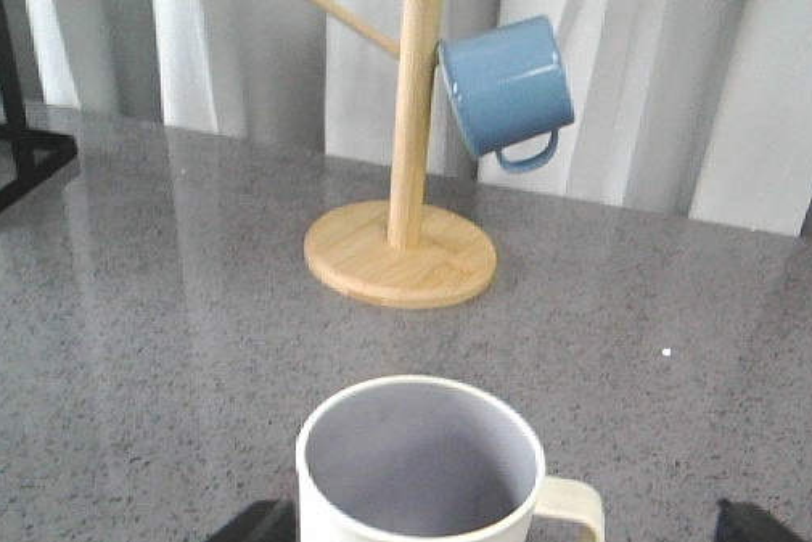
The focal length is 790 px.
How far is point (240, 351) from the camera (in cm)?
44.8
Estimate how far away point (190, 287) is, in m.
0.490
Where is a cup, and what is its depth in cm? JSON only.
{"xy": [504, 76], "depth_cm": 45.9}
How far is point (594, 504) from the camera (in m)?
0.279
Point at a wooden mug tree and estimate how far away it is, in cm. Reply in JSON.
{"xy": [404, 253], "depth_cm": 54.1}
